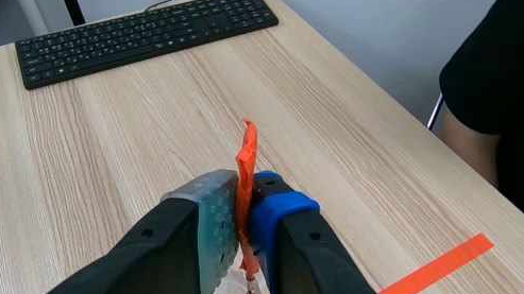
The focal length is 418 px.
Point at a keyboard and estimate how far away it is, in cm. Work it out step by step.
Pixel: (145, 28)
Opposite edges: (19, 66), (269, 7)
Apparent span = √((269 - 19)² + (66 - 7)²) = 257 px
True span ≈ 42.2 cm
Depth = focal length × true span / apparent span = 418 × 42.2 / 257 = 68.6 cm
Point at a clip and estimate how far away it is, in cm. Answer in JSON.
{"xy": [247, 180], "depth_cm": 12.1}
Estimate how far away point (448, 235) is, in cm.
47.1
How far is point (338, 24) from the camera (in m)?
0.872
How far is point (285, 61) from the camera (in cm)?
67.7
